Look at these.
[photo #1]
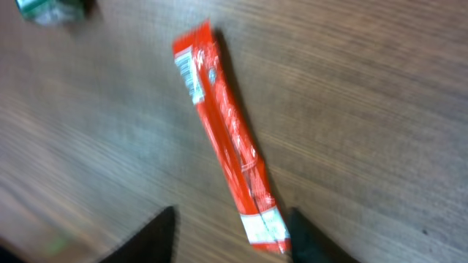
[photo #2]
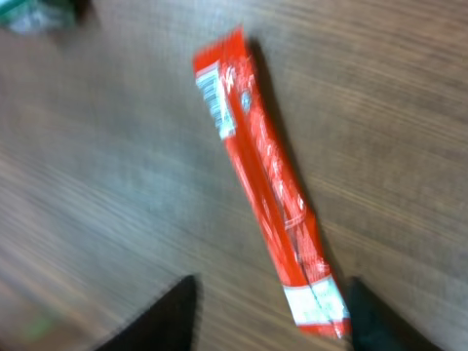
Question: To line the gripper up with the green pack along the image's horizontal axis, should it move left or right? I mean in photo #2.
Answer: Left

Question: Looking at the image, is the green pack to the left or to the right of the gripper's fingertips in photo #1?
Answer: Left

